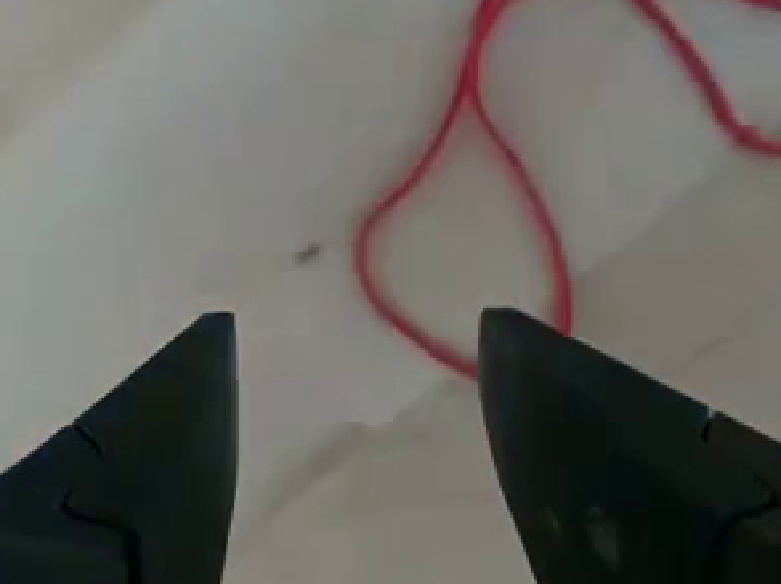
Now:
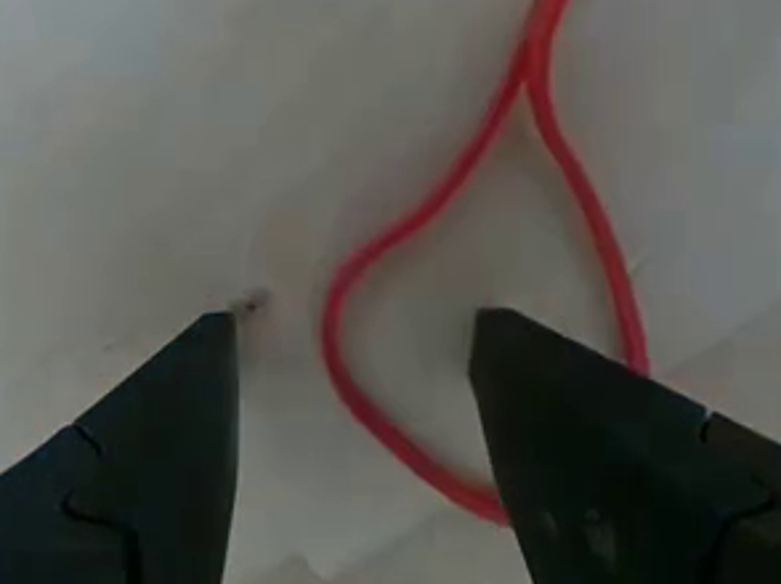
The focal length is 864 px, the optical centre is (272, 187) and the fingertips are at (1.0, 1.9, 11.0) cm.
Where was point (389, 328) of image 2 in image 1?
[400, 260]
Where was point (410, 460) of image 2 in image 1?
[428, 349]
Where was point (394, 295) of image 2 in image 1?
[400, 238]
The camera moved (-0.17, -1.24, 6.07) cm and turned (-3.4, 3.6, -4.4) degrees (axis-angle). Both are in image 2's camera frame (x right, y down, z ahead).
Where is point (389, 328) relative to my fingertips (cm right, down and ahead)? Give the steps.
In image 1: (400, 260)
Lens distortion: small
Without the rotation = (400, 260) rotated by (3.4, -3.6, 4.4) degrees = (341, 216)
Parallax in y = 216 - 328 = -112 px
Pixels from centre = 216 - 187 = 29 px
Depth = (focal length * move down - pixels from centre * move ahead) / parallax = (864 * (-1.24) - 29 * 6.07) / (-112) = (-1071.36 - 176.03) / (-112) = -1247.39 / (-112) = 11.1 cm
Right of the camera = (x - centre x) * depth / focal length = (389 - 272) * 11.1 / 864 = 1.5 cm
Down from the camera = (y - centre y) * depth / focal length = (328 - 187) * 11.1 / 864 = 1.8 cm
Offset = (right, down, depth) - fingertips = (1.5, 1.8, 11.1) - (1.0, 1.9, 11.0) = (0.5, -0.1, 0.1) cm
Between the fingers? yes
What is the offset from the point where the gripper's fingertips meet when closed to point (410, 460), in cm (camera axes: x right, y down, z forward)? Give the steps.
In image 1: (428, 349)
Lens distortion: small
Without the rotation = (428, 349) rotated by (3.4, -3.6, 4.4) degrees = (361, 304)
Parallax in y = 304 - 460 = -156 px
Pixels from centre = 304 - 187 = 117 px
Depth = (focal length * move down - pixels from centre * move ahead) / parallax = (864 * (-1.24) - 117 * 6.07) / (-156) = (-1071.36 - 710.19) / (-156) = -1781.55 / (-156) = 11.4 cm
Right of the camera = (x - centre x) * depth / focal length = (410 - 272) * 11.4 / 864 = 1.8 cm
Down from the camera = (y - centre y) * depth / focal length = (460 - 187) * 11.4 / 864 = 3.6 cm
Offset = (right, down, depth) - fingertips = (1.8, 3.6, 11.4) - (1.0, 1.9, 11.0) = (0.8, 1.7, 0.4) cm
Between the fingers? maybe
